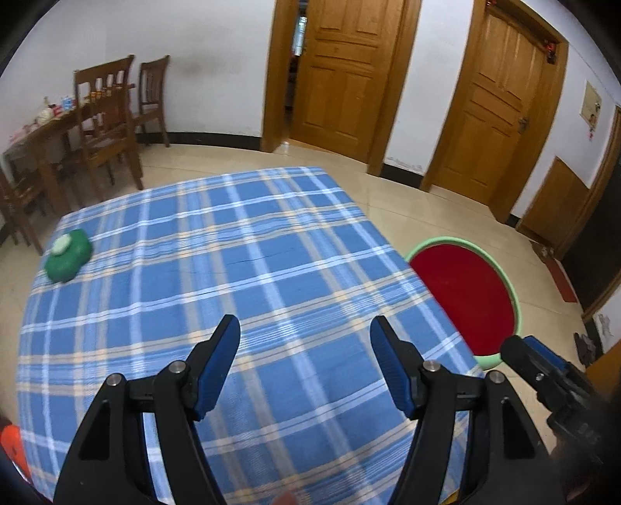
1. Determine the distance from pixel (305, 90) to the plaid desk at (233, 253). [cm]
205
2. For my depth test, please say which of the plaid desk at (233, 253) and pixel (371, 406) is the farther object.
plaid desk at (233, 253)
3. Distance of pixel (182, 129) relative to pixel (371, 406)? [cm]
241
4. Let me know the depth of pixel (485, 190). [cm]
176
5. Please identify which of pixel (273, 335) and pixel (305, 90) is nearest the camera.
pixel (273, 335)
6. what's the real distance pixel (485, 190) to pixel (239, 151)
[cm]
229
7. Work out how far pixel (182, 129) is from the camera's viewpoint. [cm]
178
